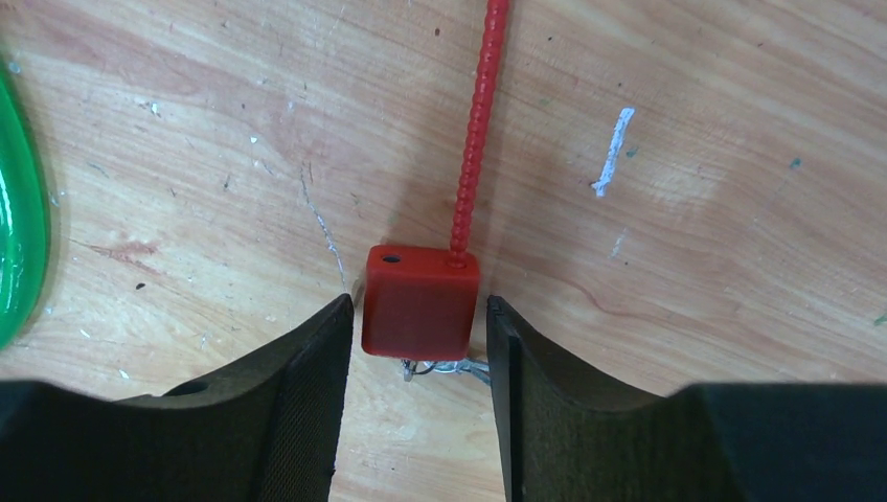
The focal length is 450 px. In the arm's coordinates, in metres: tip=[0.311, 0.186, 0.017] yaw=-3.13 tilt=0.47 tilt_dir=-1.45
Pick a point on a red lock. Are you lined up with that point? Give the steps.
Red lock: pixel (419, 300)
Spot straight below the gripper: (421, 307)
Offset right in the picture ≈ 0.000 m
Offset up in the picture ≈ 0.010 m
Picture right, in the arm's axes = (cos(yaw), sin(yaw)) = (cos(-3.13), sin(-3.13)) = (-1.000, -0.012)
Picture up, in the arm's axes = (-sin(yaw), cos(yaw)) = (0.012, -1.000)
Move = offset right · picture right + offset up · picture up = 0.000 · (-1.000, -0.012) + 0.010 · (0.012, -1.000) = (0.000, -0.010) m
New position = tip + move = (0.311, 0.186) + (0.000, -0.010) = (0.311, 0.176) m
Distance to move = √(0.000² + (-0.010)²) = 0.010 m
Lined up (within 0.02 m)? 0.010 < 0.02, so yes
